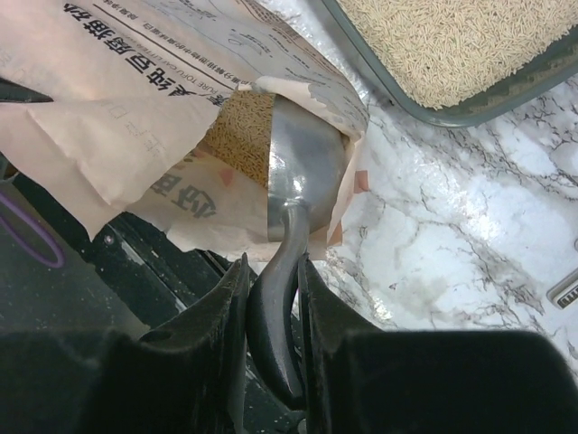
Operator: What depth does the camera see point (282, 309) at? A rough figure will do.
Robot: 118mm
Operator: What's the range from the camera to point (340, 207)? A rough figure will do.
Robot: 183mm
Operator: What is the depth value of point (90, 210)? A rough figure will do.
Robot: 133mm
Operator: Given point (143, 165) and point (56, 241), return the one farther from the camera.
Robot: point (56, 241)
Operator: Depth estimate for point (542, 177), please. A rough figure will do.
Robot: 338mm
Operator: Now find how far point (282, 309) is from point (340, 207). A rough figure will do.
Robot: 79mm
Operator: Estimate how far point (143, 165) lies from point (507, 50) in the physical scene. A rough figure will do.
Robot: 332mm
